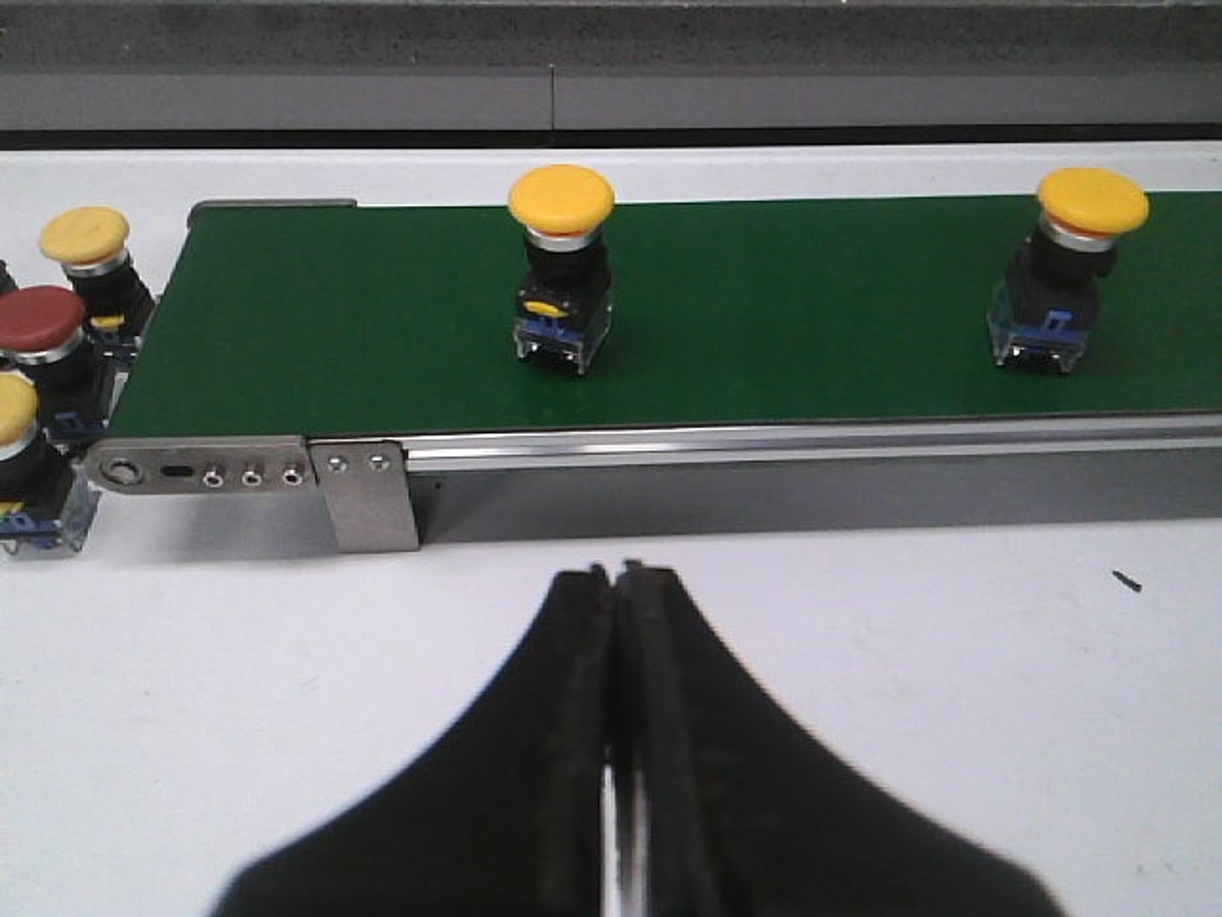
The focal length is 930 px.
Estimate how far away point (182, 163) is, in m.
0.59
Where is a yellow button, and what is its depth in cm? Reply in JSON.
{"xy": [86, 234], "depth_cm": 42.4}
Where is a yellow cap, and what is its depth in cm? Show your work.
Position in the image: (554, 199)
Endpoints: (510, 199), (613, 199)
Size in the image = 613 - 510 = 103 px
True size ≈ 3.7 cm
Distance from the camera = focal length · true size / size in the image = 930 · 3.7 / 103 = 33.4 cm
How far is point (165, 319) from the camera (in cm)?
39.4
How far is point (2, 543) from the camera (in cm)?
39.2
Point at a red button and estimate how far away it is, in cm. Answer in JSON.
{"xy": [41, 316], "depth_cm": 38.3}
